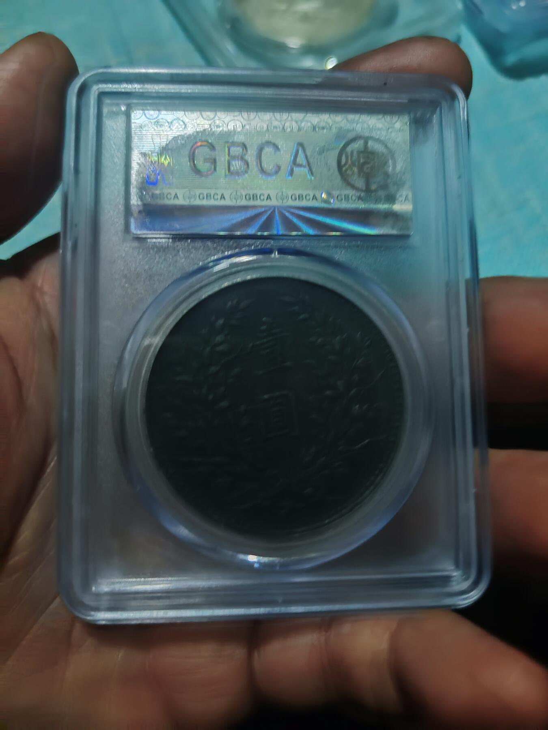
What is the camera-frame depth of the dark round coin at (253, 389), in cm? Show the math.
Opposite edges: (112, 409), (431, 409)
True size across the line of sight ≈ 4.9 cm
Apparent size = 431 − 112 = 319 px
Focal length ≈ 570 px
Depth = focal length × true size ÷ apparent size = 570 × 4.9 ÷ 319 = 8.8 cm
